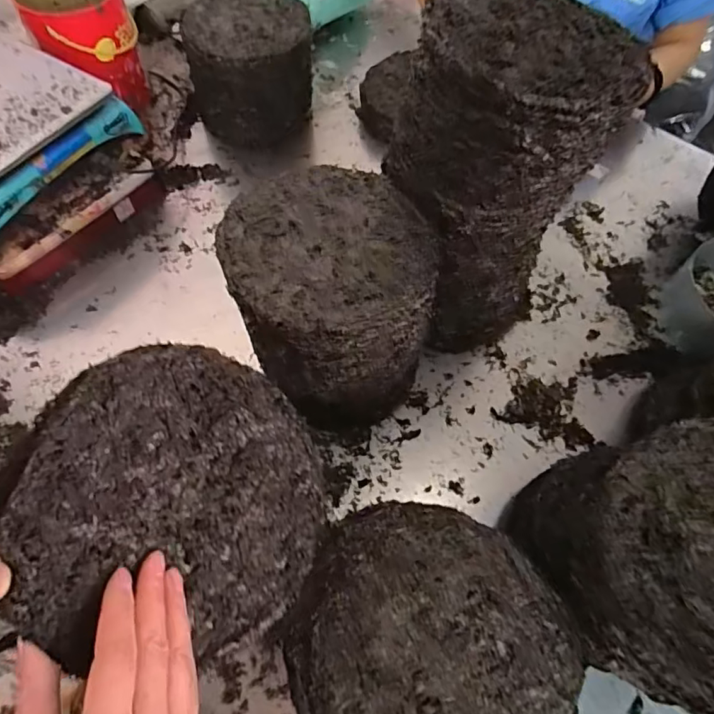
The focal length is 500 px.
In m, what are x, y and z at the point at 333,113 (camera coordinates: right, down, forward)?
(-0.044, -0.461, 0.935)

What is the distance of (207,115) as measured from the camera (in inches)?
34.79

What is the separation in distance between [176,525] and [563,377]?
0.547m

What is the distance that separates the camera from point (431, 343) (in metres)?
0.691

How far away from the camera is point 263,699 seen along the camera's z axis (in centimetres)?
50.4

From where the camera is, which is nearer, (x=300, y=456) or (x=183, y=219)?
(x=300, y=456)

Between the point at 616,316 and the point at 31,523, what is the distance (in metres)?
0.744

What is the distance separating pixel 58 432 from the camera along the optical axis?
26.9 centimetres

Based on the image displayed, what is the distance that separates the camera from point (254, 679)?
51.1cm

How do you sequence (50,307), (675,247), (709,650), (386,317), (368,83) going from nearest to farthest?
(709,650)
(386,317)
(50,307)
(675,247)
(368,83)

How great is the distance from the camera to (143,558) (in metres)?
0.298

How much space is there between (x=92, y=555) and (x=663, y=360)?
2.340 feet

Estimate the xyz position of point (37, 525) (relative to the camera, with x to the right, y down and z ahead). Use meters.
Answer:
(-0.163, 0.086, 0.258)

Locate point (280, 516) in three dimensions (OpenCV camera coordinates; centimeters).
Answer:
(-5.5, 11.6, 36.7)

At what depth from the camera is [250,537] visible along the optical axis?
350mm

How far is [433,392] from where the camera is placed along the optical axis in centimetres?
66.7

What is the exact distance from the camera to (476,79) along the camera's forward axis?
0.392 m

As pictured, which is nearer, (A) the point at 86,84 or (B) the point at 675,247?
(A) the point at 86,84

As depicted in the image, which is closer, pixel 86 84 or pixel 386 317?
pixel 386 317

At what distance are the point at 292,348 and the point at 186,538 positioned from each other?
19.0 centimetres

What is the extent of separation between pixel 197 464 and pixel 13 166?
53.9cm

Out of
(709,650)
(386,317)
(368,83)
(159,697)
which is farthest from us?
(368,83)

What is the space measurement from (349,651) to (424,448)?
11.30 inches
